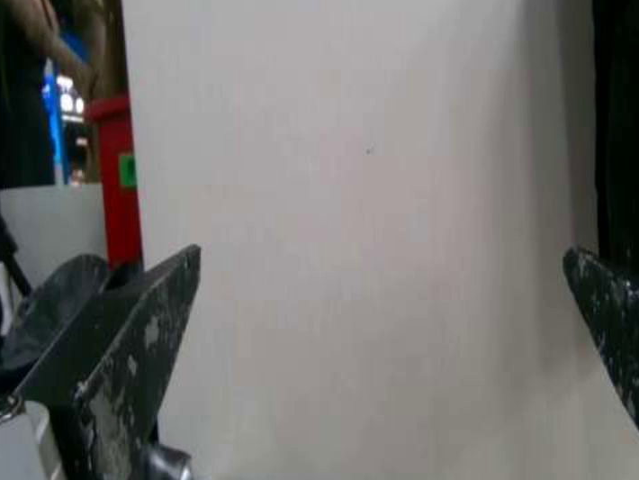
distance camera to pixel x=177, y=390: 536 mm
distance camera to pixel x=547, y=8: 395 mm
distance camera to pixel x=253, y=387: 509 mm
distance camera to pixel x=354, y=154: 456 mm
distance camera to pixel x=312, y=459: 498 mm
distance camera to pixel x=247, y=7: 476 mm
